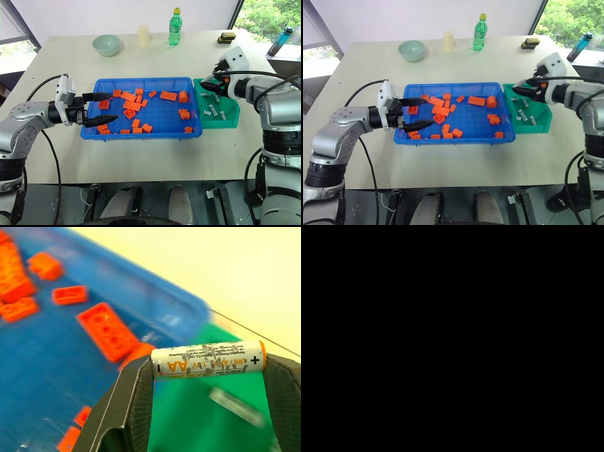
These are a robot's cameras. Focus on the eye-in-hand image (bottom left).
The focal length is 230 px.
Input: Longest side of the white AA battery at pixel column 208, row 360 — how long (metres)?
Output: 0.047
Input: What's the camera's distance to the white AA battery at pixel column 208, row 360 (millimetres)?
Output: 93
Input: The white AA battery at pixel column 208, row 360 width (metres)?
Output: 0.013
